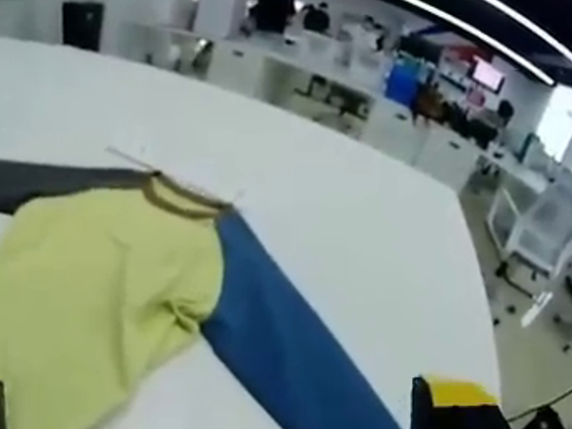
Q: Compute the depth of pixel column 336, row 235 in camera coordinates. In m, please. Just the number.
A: 0.552
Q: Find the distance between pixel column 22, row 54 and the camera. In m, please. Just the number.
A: 0.964
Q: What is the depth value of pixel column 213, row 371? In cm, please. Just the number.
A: 29.0
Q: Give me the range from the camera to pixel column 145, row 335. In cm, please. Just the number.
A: 27.9
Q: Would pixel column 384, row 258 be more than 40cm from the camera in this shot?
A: yes
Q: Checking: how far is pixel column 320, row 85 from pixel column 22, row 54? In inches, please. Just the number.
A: 151.6
